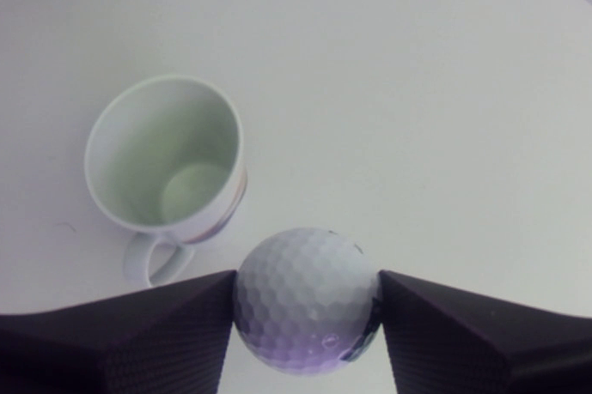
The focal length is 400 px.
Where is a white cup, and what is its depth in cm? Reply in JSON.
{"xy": [168, 161], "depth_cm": 24.8}
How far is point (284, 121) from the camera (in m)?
0.296
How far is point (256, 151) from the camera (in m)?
0.287
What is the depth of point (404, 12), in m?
0.342
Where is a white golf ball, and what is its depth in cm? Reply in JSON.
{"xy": [305, 298], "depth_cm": 11.8}
